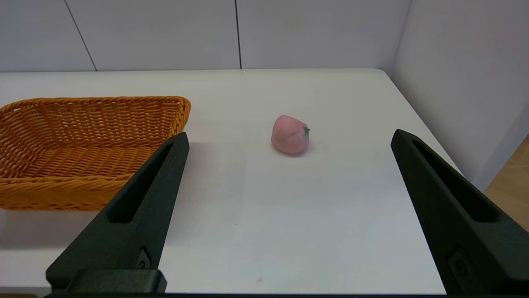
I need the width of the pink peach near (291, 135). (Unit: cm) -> Roughly 5.4 cm.
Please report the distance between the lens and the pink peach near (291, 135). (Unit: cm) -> Approximately 37.5 cm.
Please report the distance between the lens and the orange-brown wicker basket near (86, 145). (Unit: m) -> Roughly 0.420 m.
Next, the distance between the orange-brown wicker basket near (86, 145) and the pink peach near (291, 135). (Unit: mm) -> 323 mm
